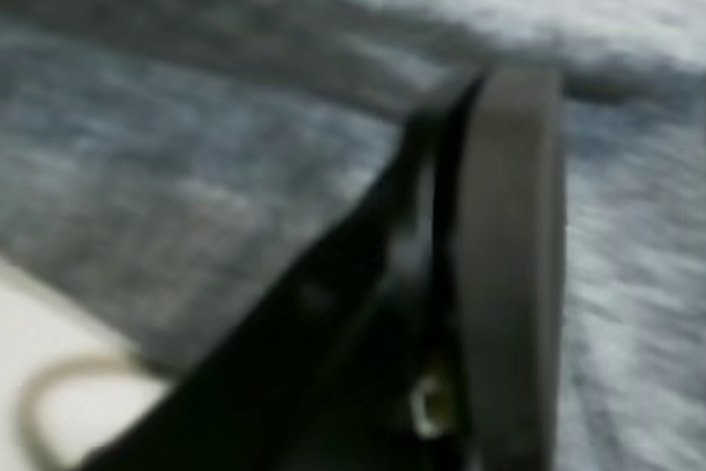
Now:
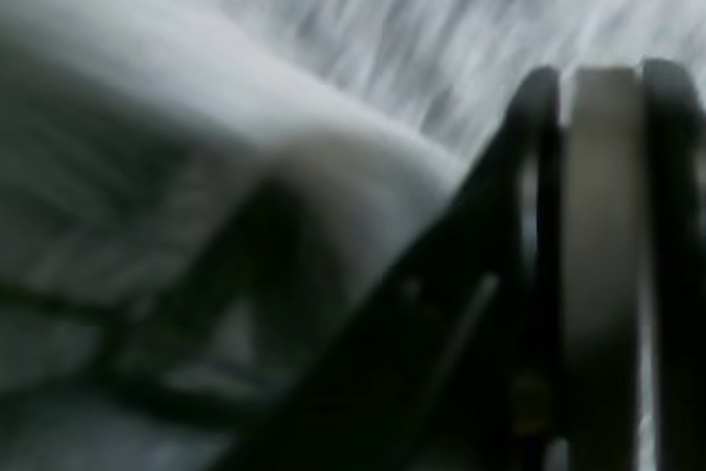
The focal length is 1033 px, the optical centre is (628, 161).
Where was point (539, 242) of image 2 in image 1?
on the gripper
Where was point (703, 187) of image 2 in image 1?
on the gripper
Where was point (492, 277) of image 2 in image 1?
on the gripper
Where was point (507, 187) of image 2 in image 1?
on the gripper
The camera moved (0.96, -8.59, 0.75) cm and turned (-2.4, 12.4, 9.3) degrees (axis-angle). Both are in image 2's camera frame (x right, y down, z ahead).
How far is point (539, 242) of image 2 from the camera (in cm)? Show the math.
Match in image 1: it moves with the camera, so can't triangulate
Depth ~ 9.5 cm
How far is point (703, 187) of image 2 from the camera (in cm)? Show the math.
Match in image 1: it moves with the camera, so can't triangulate
Depth ~ 9.7 cm
